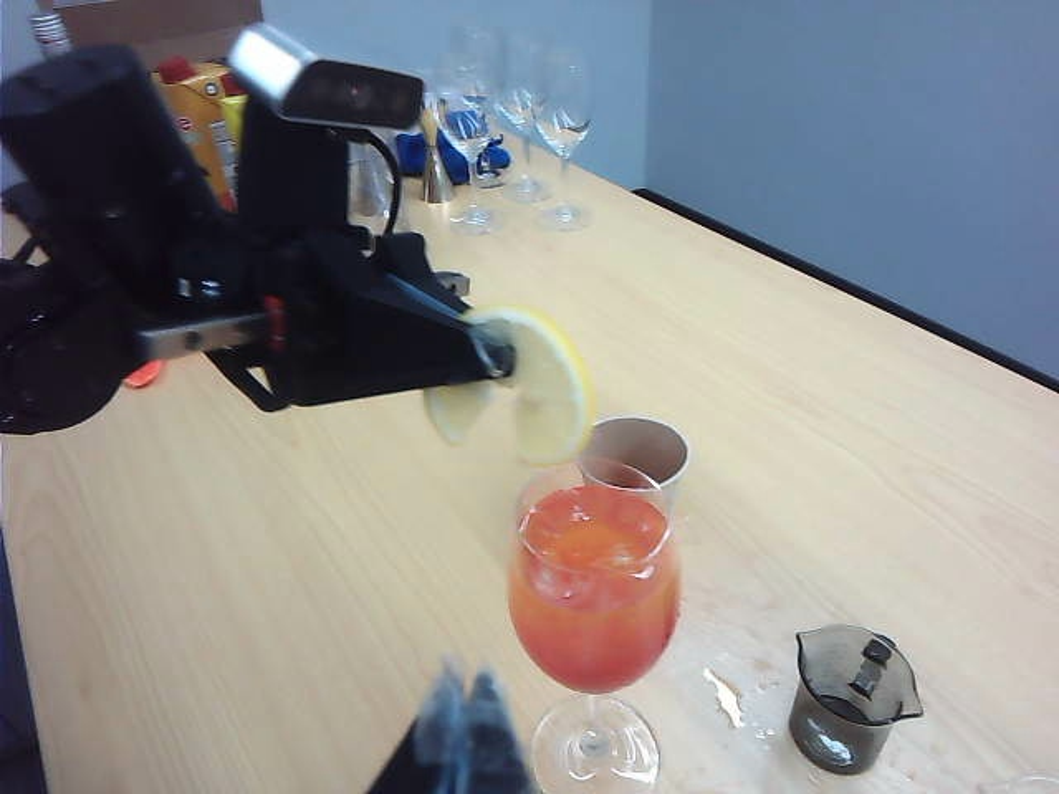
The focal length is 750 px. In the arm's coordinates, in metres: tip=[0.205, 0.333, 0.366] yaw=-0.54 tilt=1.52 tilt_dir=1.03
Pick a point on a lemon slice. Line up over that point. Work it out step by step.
Lemon slice: pixel (550, 379)
Spot straight below the gripper: below the image
Error right in the image ≈ 0.008 m
Error up in the image ≈ 0.159 m
Image right, in the arm's axes = (cos(yaw), sin(yaw)) = (cos(-0.54), sin(-0.54)) = (0.858, -0.514)
Image up, in the arm's axes = (-sin(yaw), cos(yaw)) = (0.514, 0.858)
Move = error right · image right + error up · image up = 0.008 · (0.858, -0.514) + 0.159 · (0.514, 0.858) = (0.089, 0.132) m
Goal = tip + move = (0.205, 0.333) + (0.089, 0.132) = (0.294, 0.465) m
Length of the move = √(0.089² + 0.132²) = 0.159 m
Already lined up (within 0.02 m)? 0.159 ≥ 0.02, so no
